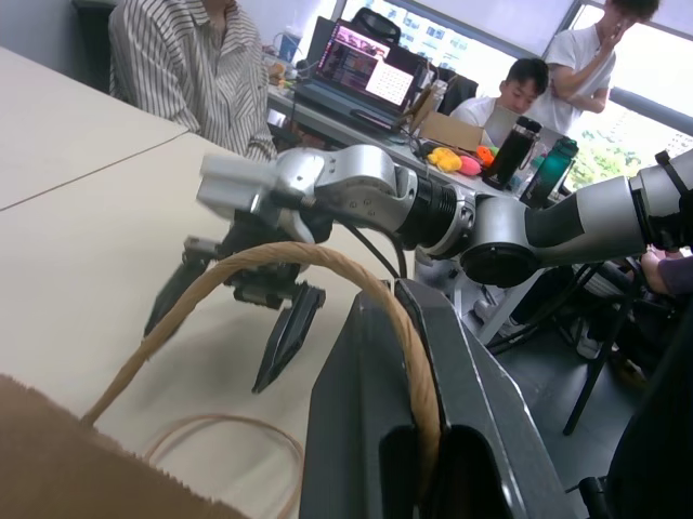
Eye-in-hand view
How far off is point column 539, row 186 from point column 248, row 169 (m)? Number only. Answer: 1.056
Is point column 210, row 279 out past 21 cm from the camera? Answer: No.
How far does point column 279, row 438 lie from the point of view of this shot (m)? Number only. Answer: 0.301
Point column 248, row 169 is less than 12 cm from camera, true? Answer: No.
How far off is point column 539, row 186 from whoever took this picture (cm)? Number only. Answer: 114.7
